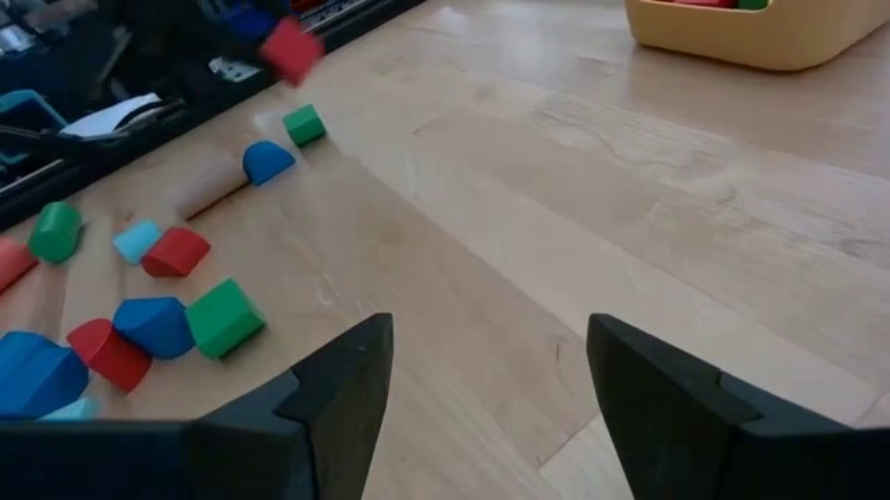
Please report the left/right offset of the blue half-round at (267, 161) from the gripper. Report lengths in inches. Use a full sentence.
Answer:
The horizontal offset in the image from the tool tip to the blue half-round at (267, 161) is 6.2 inches left.
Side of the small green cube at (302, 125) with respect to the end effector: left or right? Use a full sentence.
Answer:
To reach the small green cube at (302, 125), the hand has to go left.
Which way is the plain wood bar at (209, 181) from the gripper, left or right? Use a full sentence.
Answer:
Compared with the jaws, the plain wood bar at (209, 181) is off to the left.
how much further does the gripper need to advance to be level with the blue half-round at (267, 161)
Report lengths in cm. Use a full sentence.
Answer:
The forward offset of the blue half-round at (267, 161) from the gripper's fingertips along the gripper's axis is 27.4 centimetres.
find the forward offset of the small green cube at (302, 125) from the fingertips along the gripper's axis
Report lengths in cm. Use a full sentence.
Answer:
Measured along the approach axis, the fingertips are short of the small green cube at (302, 125) by 30.2 centimetres.
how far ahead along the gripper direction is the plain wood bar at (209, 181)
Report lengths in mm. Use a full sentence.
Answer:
The forward distance from the fingertips along the tool axis to the plain wood bar at (209, 181) is 258 millimetres.
